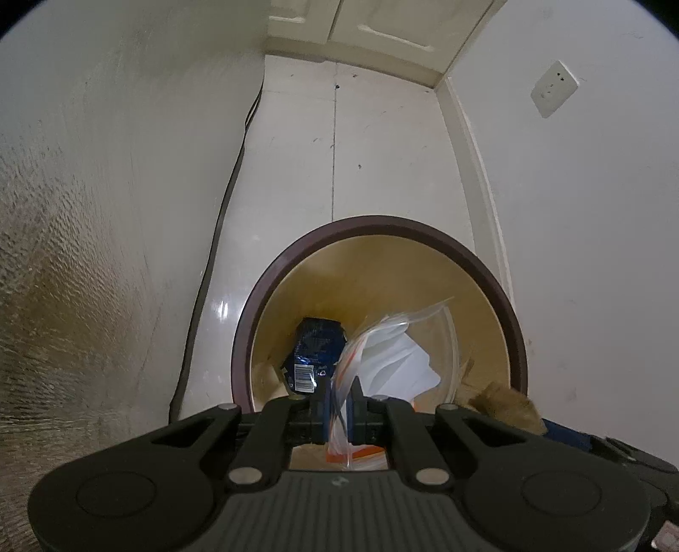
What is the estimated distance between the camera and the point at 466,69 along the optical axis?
0.61 metres

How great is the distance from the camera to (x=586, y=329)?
36.1 cm

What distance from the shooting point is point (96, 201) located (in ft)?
0.46

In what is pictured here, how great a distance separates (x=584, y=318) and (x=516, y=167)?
323 mm

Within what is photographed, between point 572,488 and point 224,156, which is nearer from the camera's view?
point 572,488

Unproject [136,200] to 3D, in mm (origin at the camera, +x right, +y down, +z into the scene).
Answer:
(-152, -82, 192)

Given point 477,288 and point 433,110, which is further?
point 433,110

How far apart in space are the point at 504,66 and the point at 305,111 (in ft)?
1.57

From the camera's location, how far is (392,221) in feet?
0.83

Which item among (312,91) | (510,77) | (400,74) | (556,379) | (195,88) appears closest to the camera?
(195,88)

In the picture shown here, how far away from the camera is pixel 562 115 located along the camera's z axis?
36.8cm

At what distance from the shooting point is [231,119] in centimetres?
41.4

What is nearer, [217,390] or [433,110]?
[217,390]

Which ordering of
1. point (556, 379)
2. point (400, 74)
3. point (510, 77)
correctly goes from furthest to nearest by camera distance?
point (400, 74) > point (510, 77) > point (556, 379)

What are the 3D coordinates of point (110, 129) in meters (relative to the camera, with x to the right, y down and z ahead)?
(-0.136, -0.107, 0.128)

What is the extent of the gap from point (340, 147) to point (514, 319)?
514 millimetres

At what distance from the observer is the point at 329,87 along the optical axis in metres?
0.66

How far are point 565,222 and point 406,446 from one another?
0.51 metres

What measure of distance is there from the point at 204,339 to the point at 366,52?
2.742 feet

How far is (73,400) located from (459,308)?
341mm

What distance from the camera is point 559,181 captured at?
40.4 centimetres

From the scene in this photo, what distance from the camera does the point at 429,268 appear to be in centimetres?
30.3

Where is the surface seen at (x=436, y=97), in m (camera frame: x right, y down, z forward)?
(0.297, -0.643, 0.768)
